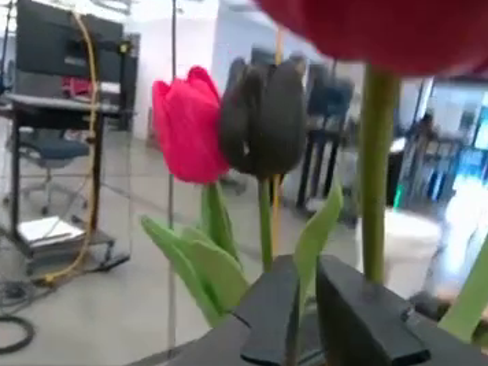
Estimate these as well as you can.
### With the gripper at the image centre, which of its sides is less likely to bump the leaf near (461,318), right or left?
left

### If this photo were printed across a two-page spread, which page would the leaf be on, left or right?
right

